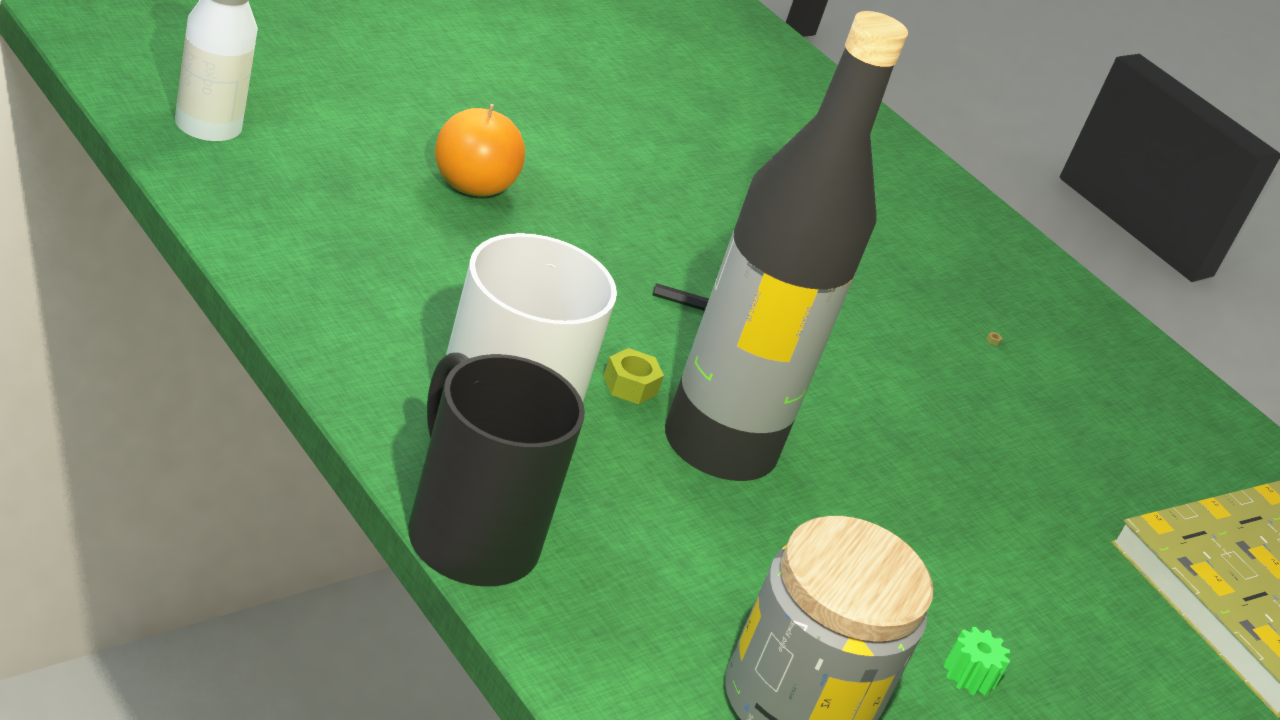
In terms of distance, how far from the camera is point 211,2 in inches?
47.45

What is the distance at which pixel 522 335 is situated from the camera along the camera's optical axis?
39.86 inches

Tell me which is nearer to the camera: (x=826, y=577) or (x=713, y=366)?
(x=826, y=577)

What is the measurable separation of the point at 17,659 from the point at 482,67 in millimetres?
816

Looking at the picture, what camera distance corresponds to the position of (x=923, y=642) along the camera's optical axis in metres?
1.041

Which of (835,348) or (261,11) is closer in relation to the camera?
(835,348)

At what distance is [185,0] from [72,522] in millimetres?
576

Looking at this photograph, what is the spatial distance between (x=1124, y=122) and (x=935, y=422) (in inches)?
84.19

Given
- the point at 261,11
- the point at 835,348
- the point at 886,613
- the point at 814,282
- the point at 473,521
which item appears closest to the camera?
the point at 886,613

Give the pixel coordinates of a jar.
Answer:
(830, 625)

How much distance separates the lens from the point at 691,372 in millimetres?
1095

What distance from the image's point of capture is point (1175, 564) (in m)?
1.131

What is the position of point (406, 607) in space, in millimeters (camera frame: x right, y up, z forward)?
(-266, -282, 2034)

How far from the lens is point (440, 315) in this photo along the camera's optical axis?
1167 mm

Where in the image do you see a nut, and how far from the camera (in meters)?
(633, 376), 1.141 meters

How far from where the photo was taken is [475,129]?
1255mm

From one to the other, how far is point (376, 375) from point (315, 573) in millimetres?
952

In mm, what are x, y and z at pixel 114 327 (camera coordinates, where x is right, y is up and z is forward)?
(-471, 29, 1600)

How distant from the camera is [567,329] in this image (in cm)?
101.3
